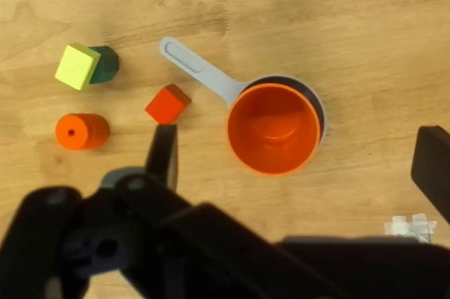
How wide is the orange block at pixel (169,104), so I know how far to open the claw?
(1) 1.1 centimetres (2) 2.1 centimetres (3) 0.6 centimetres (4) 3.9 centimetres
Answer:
(4) 3.9 centimetres
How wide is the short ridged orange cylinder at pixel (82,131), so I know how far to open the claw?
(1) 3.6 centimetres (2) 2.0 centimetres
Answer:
(1) 3.6 centimetres
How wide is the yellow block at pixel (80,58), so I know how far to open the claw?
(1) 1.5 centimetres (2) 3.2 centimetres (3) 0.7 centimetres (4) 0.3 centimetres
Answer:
(2) 3.2 centimetres
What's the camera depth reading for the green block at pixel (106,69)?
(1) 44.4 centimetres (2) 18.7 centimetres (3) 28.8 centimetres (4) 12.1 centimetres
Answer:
(1) 44.4 centimetres
